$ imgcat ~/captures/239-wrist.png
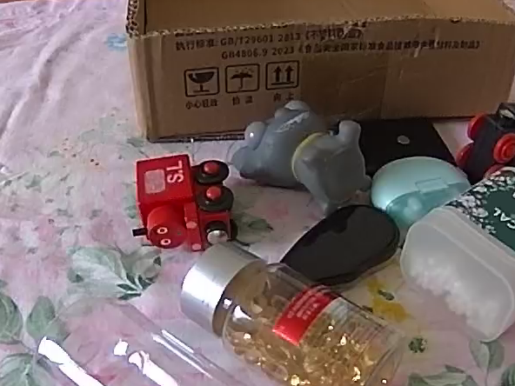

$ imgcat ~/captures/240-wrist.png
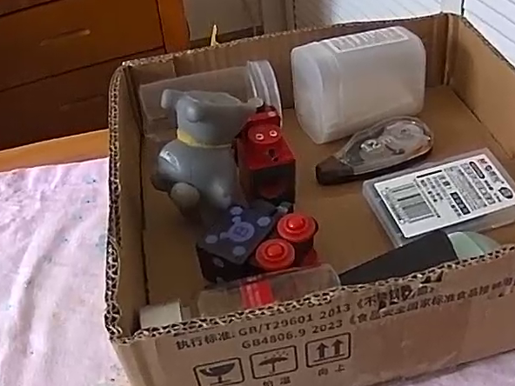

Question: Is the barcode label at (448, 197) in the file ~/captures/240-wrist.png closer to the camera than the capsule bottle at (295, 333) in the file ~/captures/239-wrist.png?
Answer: no

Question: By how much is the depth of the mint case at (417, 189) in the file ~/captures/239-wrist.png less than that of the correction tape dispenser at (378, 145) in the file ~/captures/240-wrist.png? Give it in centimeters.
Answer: 6.3 cm

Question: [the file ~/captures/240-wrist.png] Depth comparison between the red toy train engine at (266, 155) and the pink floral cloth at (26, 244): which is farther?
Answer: the pink floral cloth

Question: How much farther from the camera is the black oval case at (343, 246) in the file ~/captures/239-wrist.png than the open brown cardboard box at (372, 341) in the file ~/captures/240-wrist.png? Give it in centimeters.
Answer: 4.5 cm

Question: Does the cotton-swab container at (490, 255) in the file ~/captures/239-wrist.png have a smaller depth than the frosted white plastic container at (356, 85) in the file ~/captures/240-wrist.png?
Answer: yes

